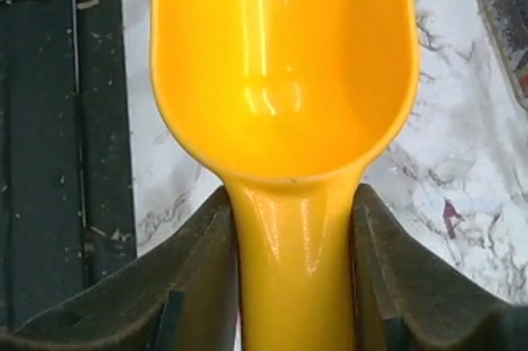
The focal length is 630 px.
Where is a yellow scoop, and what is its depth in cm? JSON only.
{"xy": [284, 47], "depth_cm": 15.7}
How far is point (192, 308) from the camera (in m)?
0.086
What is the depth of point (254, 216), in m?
0.121
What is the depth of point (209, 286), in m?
0.098
